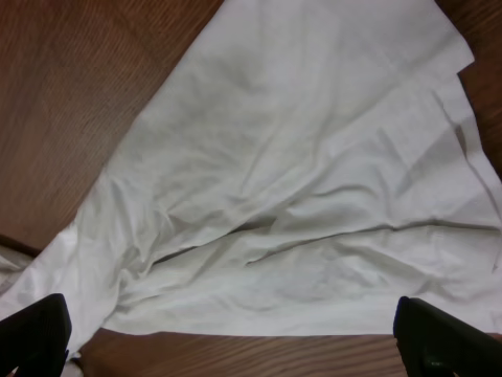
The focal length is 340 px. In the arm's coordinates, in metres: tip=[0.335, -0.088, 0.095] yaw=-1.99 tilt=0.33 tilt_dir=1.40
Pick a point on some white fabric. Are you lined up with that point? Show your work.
White fabric: pixel (297, 200)
Spot straight below the gripper: (303, 161)
Gap right in the image ≈ -0.001 m
Gap up in the image ≈ -0.025 m
Image right, in the arm's axes = (cos(yaw), sin(yaw)) = (cos(-1.99), sin(-1.99)) = (-0.407, -0.913)
Image up, in the arm's axes = (-sin(yaw), cos(yaw)) = (0.913, -0.407)
Move = gap right × image right + gap up × image up = -0.001 × (-0.407, -0.913) + (-0.025) × (0.913, -0.407) = (-0.022, 0.011) m
New position = tip + move = (0.335, -0.088) + (-0.022, 0.011) = (0.313, -0.077) m
Distance to move = √((-0.022)² + 0.011²) = 0.025 m
Lined up (within 0.02 m)? 0.025 ≥ 0.02, so no
